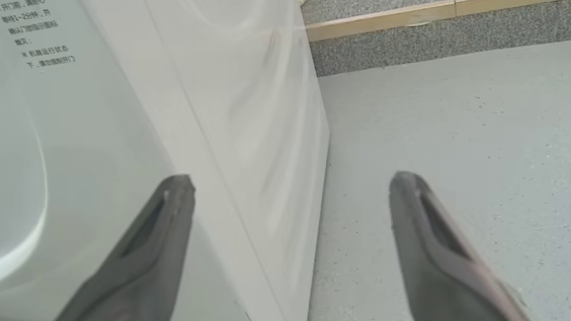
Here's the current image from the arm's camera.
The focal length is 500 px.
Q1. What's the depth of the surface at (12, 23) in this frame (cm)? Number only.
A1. 24.0

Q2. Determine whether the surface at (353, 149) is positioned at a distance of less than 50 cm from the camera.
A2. no

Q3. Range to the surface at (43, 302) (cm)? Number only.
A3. 42.3

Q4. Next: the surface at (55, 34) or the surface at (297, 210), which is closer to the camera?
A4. surface at (55, 34)

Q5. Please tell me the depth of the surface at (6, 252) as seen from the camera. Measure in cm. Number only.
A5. 40.3

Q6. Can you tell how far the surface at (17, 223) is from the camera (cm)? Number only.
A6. 37.7

